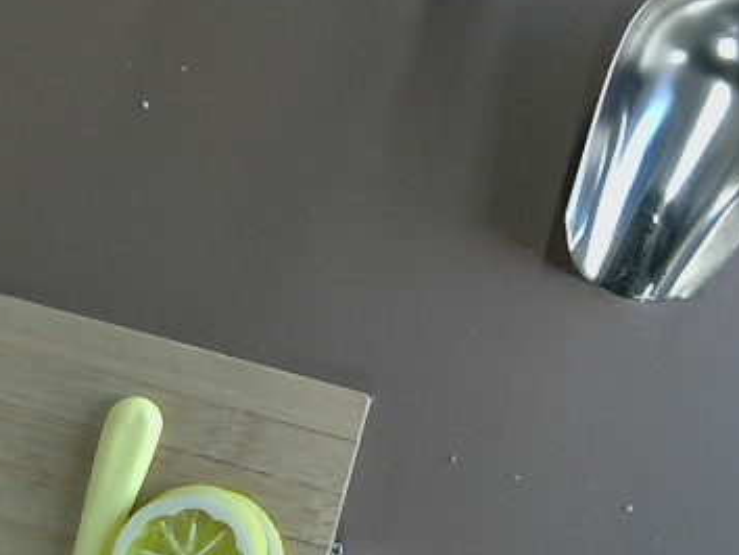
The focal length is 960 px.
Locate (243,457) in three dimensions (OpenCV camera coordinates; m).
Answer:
(-0.052, 0.074, 0.396)

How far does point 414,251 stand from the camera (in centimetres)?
42.9

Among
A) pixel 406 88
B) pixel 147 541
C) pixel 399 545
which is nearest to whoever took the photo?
pixel 147 541

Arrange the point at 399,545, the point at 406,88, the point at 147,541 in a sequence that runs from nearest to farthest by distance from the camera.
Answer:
1. the point at 147,541
2. the point at 399,545
3. the point at 406,88

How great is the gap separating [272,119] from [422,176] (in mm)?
72

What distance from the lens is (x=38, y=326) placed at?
0.399m

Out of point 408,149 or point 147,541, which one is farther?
point 408,149

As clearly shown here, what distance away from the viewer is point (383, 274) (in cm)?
42.7

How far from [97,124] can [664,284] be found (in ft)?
0.849

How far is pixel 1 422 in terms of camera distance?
393 mm

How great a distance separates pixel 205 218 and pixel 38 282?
0.248 ft

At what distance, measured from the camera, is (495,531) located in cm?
41.5

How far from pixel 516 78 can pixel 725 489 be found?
0.681 feet

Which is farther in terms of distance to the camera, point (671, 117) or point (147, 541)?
point (671, 117)

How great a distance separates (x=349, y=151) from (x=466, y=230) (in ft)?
0.208

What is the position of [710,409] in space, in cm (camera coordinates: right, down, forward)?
(15.3, 5.9, 42.7)

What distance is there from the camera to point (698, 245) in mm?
415

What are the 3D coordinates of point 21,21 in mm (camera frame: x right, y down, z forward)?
(-153, -113, 433)

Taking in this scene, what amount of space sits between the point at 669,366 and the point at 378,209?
0.148 meters

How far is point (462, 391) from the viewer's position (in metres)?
0.422

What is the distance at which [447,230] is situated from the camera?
0.431 m

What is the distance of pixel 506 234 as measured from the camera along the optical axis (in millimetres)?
432

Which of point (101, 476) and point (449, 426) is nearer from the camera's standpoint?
point (101, 476)
